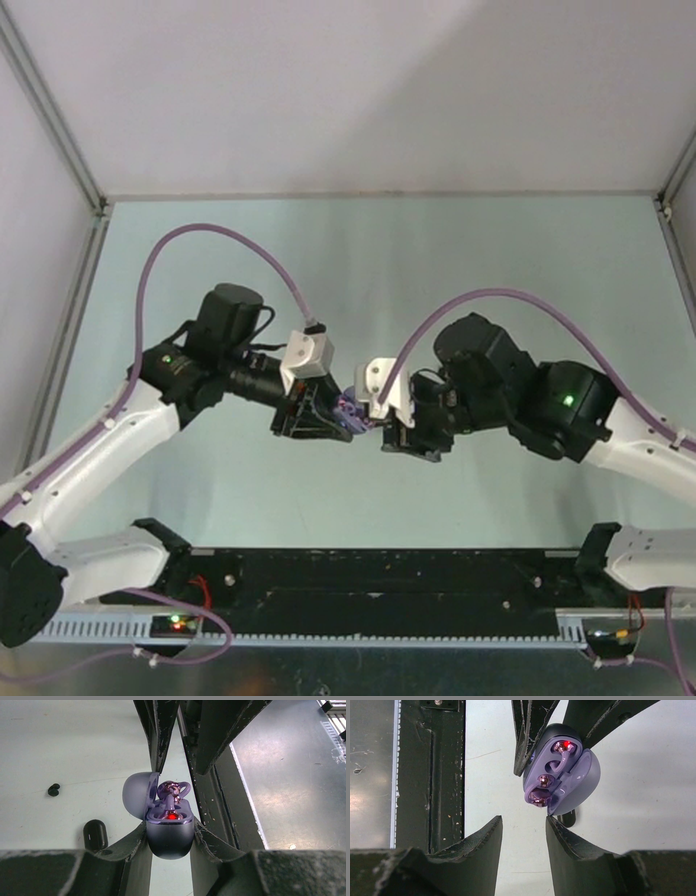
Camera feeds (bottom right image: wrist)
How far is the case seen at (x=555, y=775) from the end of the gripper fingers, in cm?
About 4.6cm from the case seen at (x=555, y=775).
